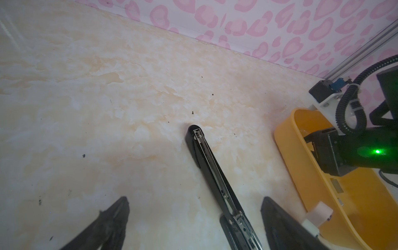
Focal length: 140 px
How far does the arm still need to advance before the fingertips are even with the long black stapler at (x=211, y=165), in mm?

~107 mm

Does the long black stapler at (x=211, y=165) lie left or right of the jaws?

right

